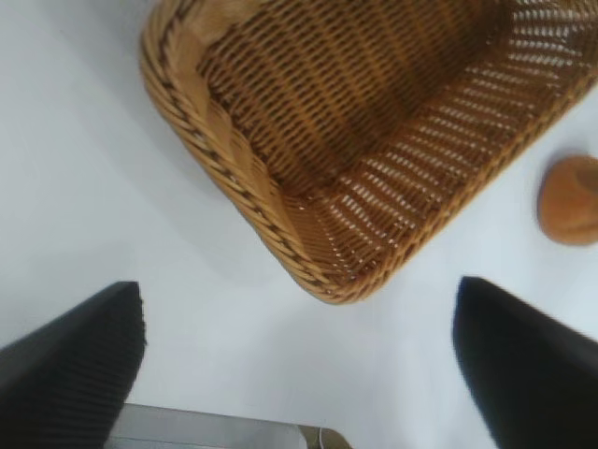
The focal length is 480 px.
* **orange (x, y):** (569, 199)
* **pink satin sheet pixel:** pink satin sheet not visible
